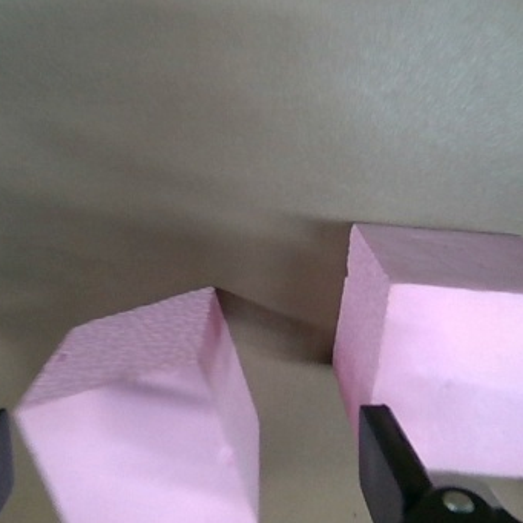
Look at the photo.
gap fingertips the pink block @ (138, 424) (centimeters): 1.5
